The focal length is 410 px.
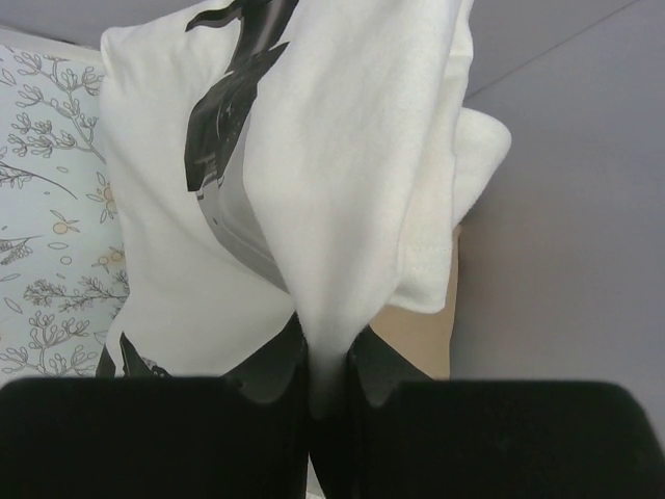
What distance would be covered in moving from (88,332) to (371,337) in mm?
260

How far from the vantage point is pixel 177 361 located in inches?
7.57

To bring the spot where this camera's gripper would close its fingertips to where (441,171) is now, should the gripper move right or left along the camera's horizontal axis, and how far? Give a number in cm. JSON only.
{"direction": "right", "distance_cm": 4.2}

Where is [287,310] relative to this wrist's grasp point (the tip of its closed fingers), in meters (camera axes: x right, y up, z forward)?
(-0.017, -0.004, 0.019)

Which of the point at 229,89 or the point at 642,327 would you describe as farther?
the point at 642,327

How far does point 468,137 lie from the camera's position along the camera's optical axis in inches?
6.12

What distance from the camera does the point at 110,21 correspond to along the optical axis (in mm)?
285

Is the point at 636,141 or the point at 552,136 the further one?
the point at 552,136

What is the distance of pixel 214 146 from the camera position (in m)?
0.174

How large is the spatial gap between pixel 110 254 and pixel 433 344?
0.273m

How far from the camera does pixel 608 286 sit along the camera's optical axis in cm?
27.5

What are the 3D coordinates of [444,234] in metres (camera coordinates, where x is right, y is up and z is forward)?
(0.042, 0.007, 0.153)

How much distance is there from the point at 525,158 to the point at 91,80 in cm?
34.4

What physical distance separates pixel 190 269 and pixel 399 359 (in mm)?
131

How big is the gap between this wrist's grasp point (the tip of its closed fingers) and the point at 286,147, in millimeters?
62

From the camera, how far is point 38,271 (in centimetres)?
27.5

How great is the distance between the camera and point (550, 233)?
0.316 m

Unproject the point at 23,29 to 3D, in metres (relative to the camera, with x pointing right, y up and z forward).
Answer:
(-0.218, 0.158, 0.285)

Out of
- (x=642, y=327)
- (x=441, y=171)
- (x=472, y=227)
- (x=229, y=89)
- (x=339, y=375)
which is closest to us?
(x=339, y=375)

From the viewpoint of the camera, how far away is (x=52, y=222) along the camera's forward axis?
0.921 ft

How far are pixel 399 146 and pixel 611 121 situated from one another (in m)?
0.222

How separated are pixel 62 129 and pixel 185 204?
173mm

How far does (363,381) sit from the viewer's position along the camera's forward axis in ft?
0.245

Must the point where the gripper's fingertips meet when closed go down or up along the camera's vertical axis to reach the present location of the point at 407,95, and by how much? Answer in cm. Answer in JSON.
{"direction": "up", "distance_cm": 7.5}

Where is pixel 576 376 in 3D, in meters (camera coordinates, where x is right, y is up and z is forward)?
(0.176, -0.089, 0.293)

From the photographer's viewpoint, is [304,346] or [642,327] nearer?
[304,346]

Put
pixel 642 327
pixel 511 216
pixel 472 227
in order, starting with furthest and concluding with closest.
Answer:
pixel 472 227, pixel 511 216, pixel 642 327
